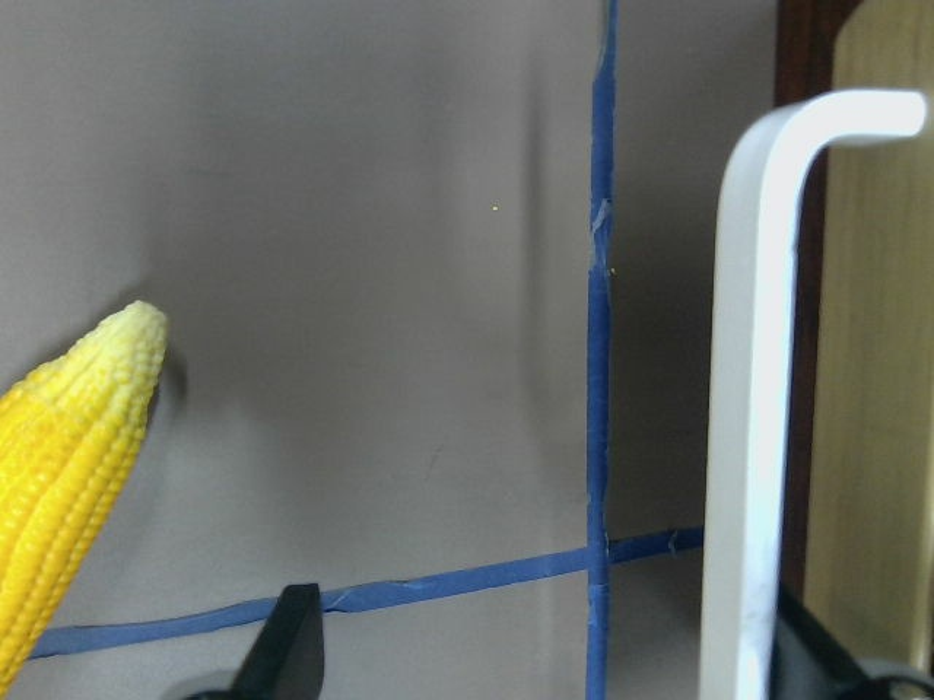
Where in the image can you see the whitish handle? Format: JSON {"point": [745, 438]}
